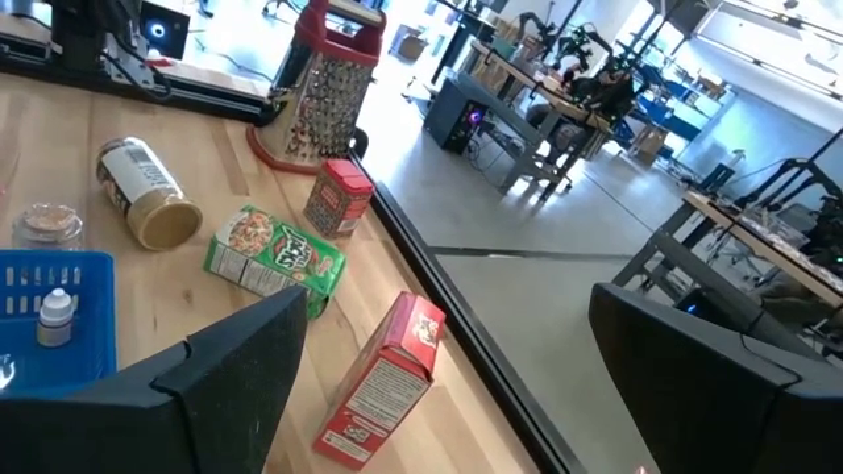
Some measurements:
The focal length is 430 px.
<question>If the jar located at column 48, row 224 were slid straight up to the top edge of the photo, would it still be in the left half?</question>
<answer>yes</answer>
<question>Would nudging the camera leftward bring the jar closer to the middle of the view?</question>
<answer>yes</answer>
